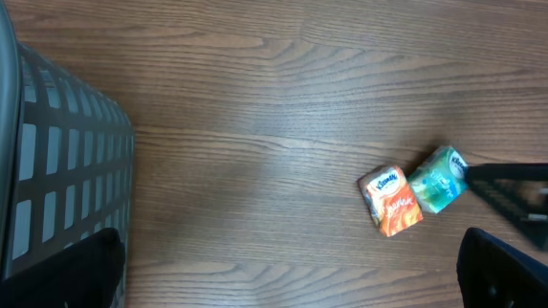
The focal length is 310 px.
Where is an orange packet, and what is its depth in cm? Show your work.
Location: (384, 187)
Endpoints: (377, 170), (402, 228)
Size in the image = sqrt((402 - 377)^2 + (228 - 170)^2) = 63 px
Real size: about 7.6 cm
Depth = focal length * real size / size in the image = 310 * 7.6 / 63 = 37.4 cm
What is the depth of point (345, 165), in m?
0.402
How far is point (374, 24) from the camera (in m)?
0.408
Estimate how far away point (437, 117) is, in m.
0.414
